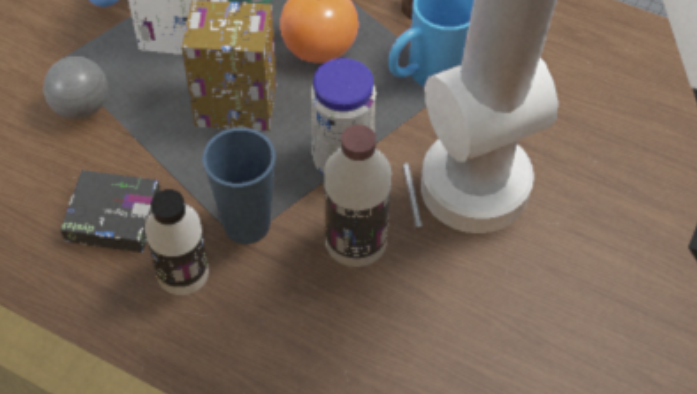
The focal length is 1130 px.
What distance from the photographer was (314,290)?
1076 mm

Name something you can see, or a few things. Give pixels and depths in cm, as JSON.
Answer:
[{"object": "bottle", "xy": [176, 244], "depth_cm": 100.0}, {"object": "cup", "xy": [241, 165], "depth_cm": 107.6}, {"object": "jar", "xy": [338, 105], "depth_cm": 104.4}]

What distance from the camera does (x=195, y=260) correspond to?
103.5 cm

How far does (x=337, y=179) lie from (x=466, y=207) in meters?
0.157

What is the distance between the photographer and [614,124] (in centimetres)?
119.2

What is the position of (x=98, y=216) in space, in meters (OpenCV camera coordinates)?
(-0.245, 0.019, 1.093)

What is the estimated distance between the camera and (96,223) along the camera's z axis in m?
1.088

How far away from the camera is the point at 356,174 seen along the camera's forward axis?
0.984 metres

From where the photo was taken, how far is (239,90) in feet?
3.701

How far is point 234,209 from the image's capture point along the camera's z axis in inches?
41.00

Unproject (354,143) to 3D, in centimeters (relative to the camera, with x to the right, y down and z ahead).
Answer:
(0.5, -4.6, 96.7)

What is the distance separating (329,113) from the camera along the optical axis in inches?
41.64

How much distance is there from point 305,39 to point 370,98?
15.5 cm
